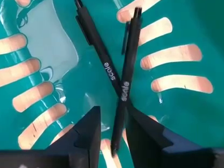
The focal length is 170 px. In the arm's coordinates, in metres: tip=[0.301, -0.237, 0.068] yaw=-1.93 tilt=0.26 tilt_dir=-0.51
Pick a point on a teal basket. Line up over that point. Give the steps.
Teal basket: at (3, 101)
Where the gripper would land: (105, 93)
Error right in the image ≈ -0.083 m
Error up in the image ≈ 0.001 m
Image right, in the arm's axes = (cos(yaw), sin(yaw)) = (cos(-1.93), sin(-1.93)) = (-0.352, -0.936)
Image up, in the arm's axes = (-sin(yaw), cos(yaw)) = (0.936, -0.352)
Move = error right × image right + error up × image up = -0.083 × (-0.352, -0.936) + 0.001 × (0.936, -0.352) = (0.030, 0.077) m
Goal = tip + move = (0.301, -0.237) + (0.030, 0.077) = (0.331, -0.160) m
Length of the move = √(0.030² + 0.077²) = 0.083 m
Lined up already (within 0.02 m)? 0.083 ≥ 0.02, so no
